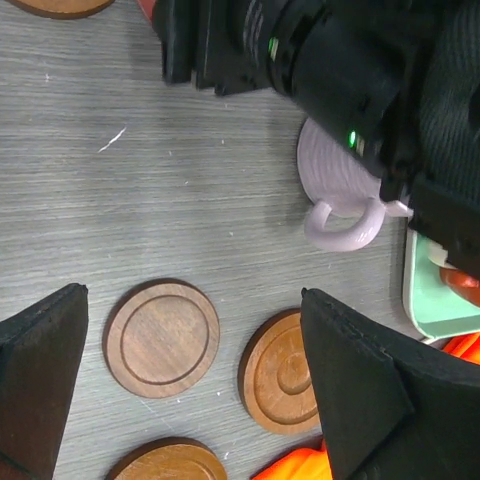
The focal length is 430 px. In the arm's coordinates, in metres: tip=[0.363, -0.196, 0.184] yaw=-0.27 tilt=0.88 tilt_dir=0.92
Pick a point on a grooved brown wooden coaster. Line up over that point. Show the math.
Grooved brown wooden coaster: at (180, 459)
Going straight down, the gripper lands at: (98, 253)
Offset right in the image ~ 0.061 m
Offset up in the image ~ -0.164 m
Image right, in the arm's axes = (cos(yaw), sin(yaw)) = (cos(-0.27), sin(-0.27)) = (0.964, -0.267)
Image up, in the arm's axes = (-sin(yaw), cos(yaw)) = (0.267, 0.964)
Move = offset right * image right + offset up * image up = 0.061 * (0.964, -0.267) + (-0.164) * (0.267, 0.964) = (0.015, -0.174) m
Target = tip + move = (0.363, -0.196) + (0.015, -0.174) = (0.378, -0.370) m
Length of the move = sqrt(0.015**2 + (-0.174)**2) = 0.175 m
Lined up before moving (within 0.02 m)? 0.175 >= 0.02, so no
